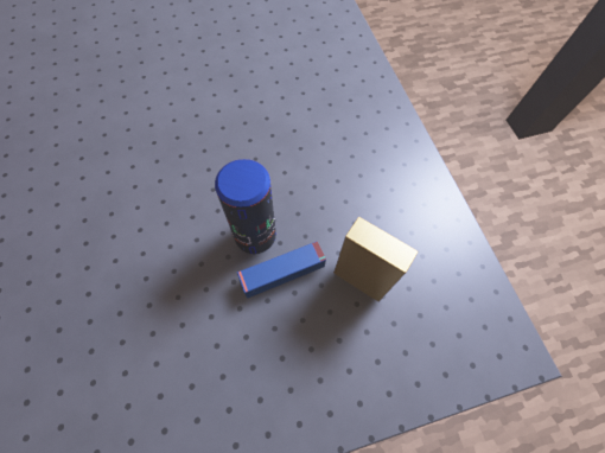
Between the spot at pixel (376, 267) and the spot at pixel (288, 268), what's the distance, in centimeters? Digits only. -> 10.8
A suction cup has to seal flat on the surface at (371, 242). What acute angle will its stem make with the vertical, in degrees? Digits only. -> 1
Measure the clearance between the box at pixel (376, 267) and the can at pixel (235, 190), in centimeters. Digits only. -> 8.3
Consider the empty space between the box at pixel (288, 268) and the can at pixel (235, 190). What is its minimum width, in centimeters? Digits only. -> 2.0
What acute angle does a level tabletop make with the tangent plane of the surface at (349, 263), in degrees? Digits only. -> 90
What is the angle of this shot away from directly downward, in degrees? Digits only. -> 25
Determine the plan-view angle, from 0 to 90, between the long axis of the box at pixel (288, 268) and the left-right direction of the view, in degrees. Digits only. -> 23
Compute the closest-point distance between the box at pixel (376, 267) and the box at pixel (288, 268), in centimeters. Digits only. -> 1.3
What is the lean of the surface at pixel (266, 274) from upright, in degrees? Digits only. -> 90
